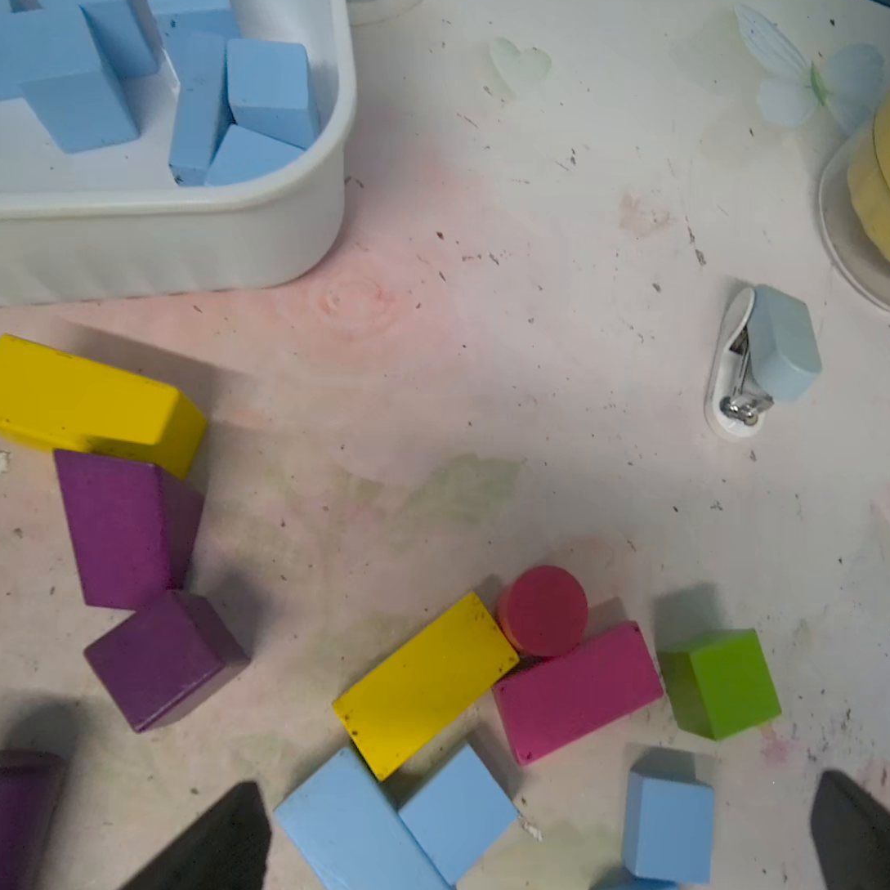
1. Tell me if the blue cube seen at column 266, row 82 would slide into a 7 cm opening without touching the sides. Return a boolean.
True
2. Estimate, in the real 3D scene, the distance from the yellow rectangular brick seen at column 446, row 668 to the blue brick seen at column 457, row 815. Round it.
Roughly 4 cm
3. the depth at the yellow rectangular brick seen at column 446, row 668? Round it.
Roughly 20 cm
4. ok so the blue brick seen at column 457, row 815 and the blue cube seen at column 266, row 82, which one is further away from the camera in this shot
The blue cube
